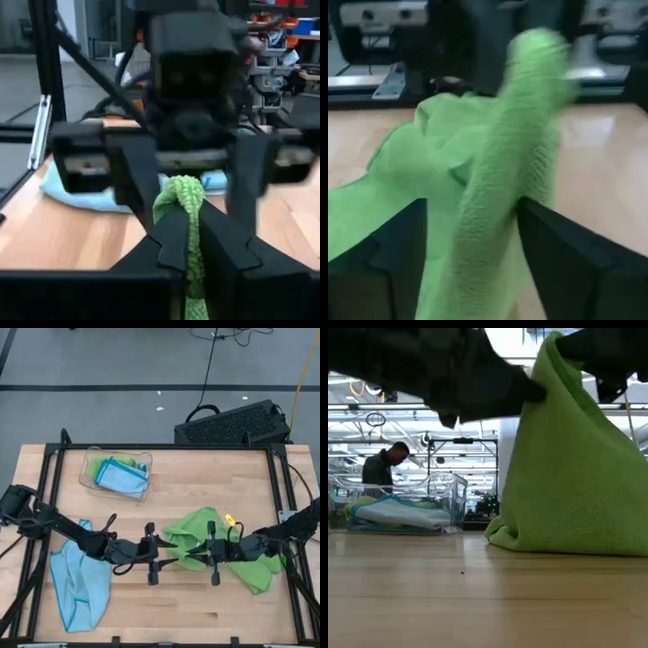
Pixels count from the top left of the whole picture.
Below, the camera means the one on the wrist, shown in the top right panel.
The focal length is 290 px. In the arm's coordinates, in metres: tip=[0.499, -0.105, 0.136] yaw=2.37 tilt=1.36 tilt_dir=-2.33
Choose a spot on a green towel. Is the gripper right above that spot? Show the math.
Green towel: pixel (454, 169)
Where the gripper would land: (474, 212)
Error right in the image: about -0.009 m
Error up in the image: about 0.187 m
Image right, in the arm's axes = (cos(yaw), sin(yaw)) = (cos(2.37), sin(2.37)) = (-0.717, 0.697)
Image up, in the arm's axes = (-sin(yaw), cos(yaw)) = (-0.697, -0.717)
Move = error right * image right + error up * image up = -0.009 * (-0.717, 0.697) + 0.187 * (-0.697, -0.717) = (-0.124, -0.140) m
Target = tip + move = (0.499, -0.105) + (-0.124, -0.140) = (0.375, -0.245) m
Distance to move = sqrt((-0.124)^2 + (-0.140)^2) = 0.187 m
Lined up (within 0.02 m)? 0.187 >= 0.02, so no
